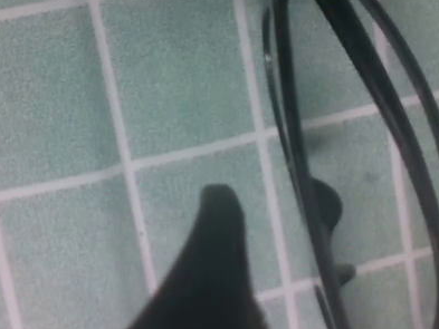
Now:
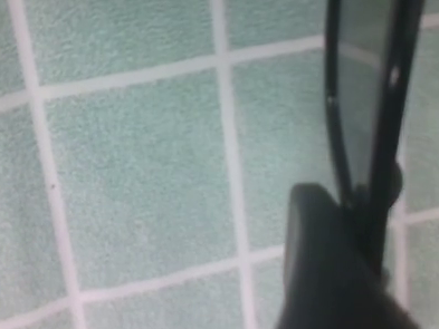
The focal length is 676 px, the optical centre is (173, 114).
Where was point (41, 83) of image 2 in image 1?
[132, 157]
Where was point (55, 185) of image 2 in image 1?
[143, 232]
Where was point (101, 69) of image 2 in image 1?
[173, 146]
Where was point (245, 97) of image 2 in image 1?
[279, 162]
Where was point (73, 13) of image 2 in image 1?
[153, 108]
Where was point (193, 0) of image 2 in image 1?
[237, 94]
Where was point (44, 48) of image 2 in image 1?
[134, 133]
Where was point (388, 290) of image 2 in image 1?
on the gripper
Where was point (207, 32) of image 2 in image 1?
[248, 116]
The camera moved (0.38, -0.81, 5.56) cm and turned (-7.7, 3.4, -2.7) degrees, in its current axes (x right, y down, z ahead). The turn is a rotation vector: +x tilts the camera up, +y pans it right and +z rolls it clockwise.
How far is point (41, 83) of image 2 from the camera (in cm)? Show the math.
Match in image 1: (132, 157)
Lens distortion: small
With the camera's turn undone = (132, 157) rotated by (7.7, -3.4, 2.7) degrees = (92, 63)
Disparity in x = 92 - 41 = 51 px
Pixels from centre = 92 - 173 = -81 px
Depth = (focal length * move right - pixels from centre * move ahead) / disparity = (676 * 0.38 - (-81) * 5.56) / 51 = (256.88 - (-450.36)) / 51 = 707.24 / 51 = 13.9 cm
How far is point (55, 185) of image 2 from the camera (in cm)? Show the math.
Match in image 1: (143, 232)
Lens distortion: small
With the camera's turn undone = (143, 232) rotated by (7.7, -3.4, 2.7) degrees = (100, 138)
Disparity in y = 138 - 185 = -47 px
Pixels from centre = 138 - 114 = 24 px
Depth = (focal length * move down - pixels from centre * move ahead) / disparity = (676 * (-0.81) - 24 * 5.56) / (-47) = (-547.56 - 133.44) / (-47) = -681 / (-47) = 14.5 cm
